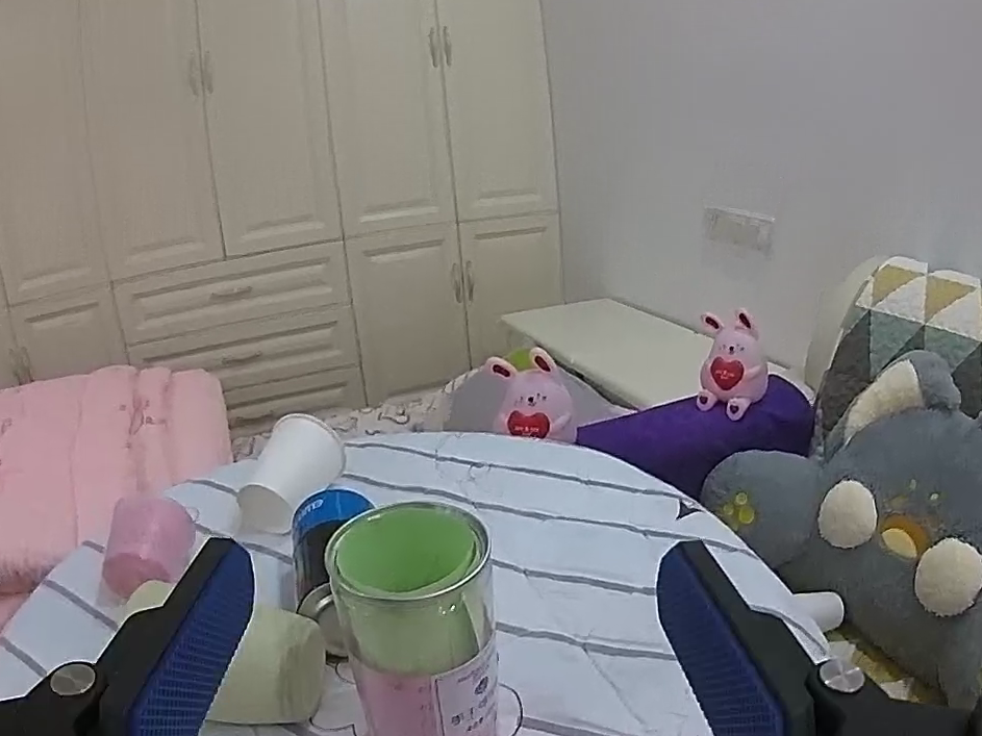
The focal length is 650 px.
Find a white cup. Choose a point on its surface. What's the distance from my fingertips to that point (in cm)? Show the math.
Where the fingertips would meet: pixel (456, 562), depth ≈ 12.9 cm
White cup: pixel (304, 457), depth ≈ 51.4 cm
Ahead = object depth − fingertip depth = 51.4 − 12.9 = 38.5 cm
Right of the fingertips ≈ -12.0 cm
Down from the fingertips ≈ 2.3 cm
Total distance = √(ahead² + right² + down²) = √(38.5² + (-12.0)² + 2.3²) = 40.4 cm
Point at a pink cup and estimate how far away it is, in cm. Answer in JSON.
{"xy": [153, 532], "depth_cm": 42.2}
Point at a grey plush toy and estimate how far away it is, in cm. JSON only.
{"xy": [934, 517], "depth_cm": 59.8}
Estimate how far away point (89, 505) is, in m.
0.92
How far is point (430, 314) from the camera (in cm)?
223.1
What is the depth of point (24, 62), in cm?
153.0
